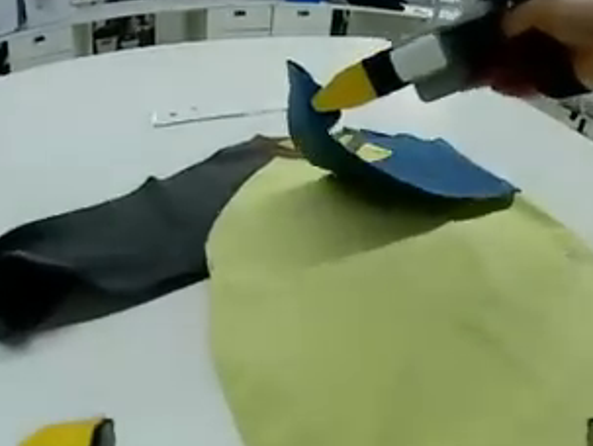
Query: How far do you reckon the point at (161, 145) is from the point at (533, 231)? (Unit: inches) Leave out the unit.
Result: 16
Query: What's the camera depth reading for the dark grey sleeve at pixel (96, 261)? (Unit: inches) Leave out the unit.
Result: 11
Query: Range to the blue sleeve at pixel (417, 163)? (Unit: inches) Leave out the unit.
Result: 17
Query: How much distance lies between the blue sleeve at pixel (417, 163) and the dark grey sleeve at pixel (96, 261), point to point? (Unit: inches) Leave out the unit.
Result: 13
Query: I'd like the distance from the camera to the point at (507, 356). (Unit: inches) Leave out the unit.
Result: 9
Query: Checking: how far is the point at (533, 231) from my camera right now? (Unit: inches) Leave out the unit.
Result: 14
